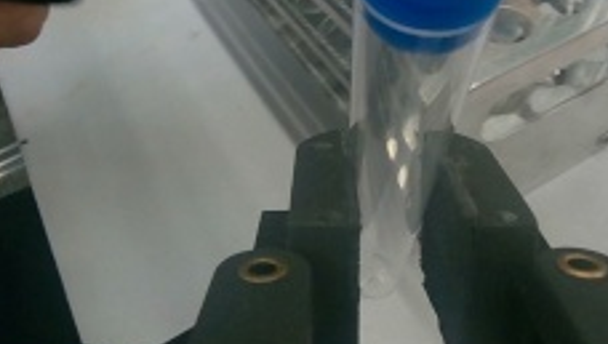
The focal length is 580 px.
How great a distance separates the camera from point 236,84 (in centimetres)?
29.9

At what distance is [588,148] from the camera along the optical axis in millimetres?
226

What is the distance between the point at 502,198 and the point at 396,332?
131 millimetres

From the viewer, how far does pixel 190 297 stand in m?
0.225

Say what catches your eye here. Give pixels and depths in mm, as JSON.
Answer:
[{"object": "tube", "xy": [396, 121], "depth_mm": 73}]

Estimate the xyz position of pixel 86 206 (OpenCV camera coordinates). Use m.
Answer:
(-0.096, 0.016, 0.264)

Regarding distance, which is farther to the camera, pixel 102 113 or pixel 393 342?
pixel 102 113

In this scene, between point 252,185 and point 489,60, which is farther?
point 252,185

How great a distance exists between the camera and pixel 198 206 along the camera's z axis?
0.252m

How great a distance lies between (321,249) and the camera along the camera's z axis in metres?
0.078

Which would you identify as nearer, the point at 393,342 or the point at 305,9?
the point at 393,342

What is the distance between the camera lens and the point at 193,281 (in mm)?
230

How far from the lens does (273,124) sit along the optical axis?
27.6 centimetres

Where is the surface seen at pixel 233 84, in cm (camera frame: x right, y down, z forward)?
(-3.5, -4.4, 29.9)

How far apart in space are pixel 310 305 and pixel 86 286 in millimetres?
193

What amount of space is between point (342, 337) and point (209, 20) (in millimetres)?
285

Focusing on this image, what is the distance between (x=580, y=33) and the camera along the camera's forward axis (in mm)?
175

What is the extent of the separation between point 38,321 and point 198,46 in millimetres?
159
